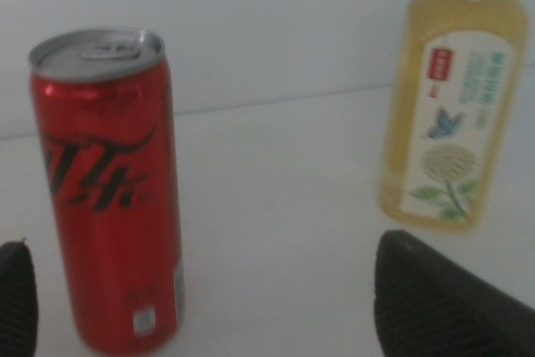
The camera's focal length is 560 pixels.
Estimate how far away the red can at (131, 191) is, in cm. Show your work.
Actual size ~ 5.2 cm
Endpoints: (51, 197), (176, 188)
Apparent size = sqrt((176 - 51)**2 + (197 - 188)**2) = 125 px
Distance from the camera = focal length * actual size / apparent size = 560 * 5.2 / 125 = 23.3 cm
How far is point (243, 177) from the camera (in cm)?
41.1
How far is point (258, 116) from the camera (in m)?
0.489
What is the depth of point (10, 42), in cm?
44.1
